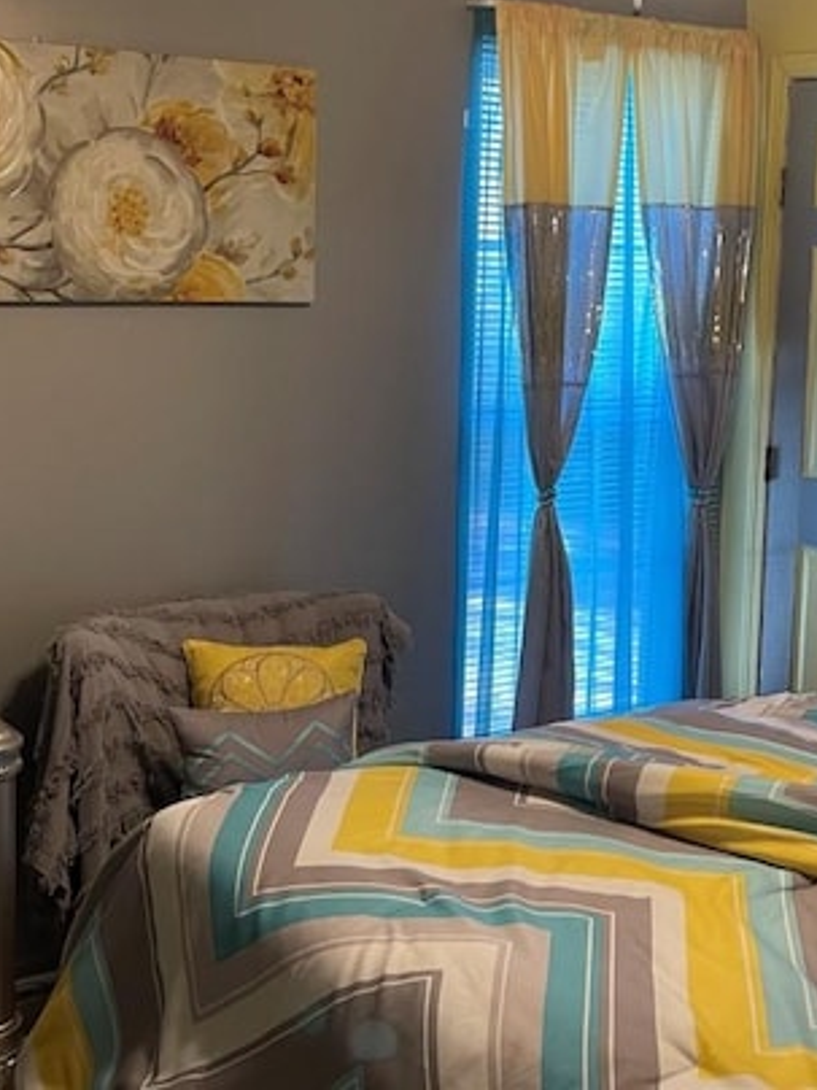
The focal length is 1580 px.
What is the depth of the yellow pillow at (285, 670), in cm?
326.6
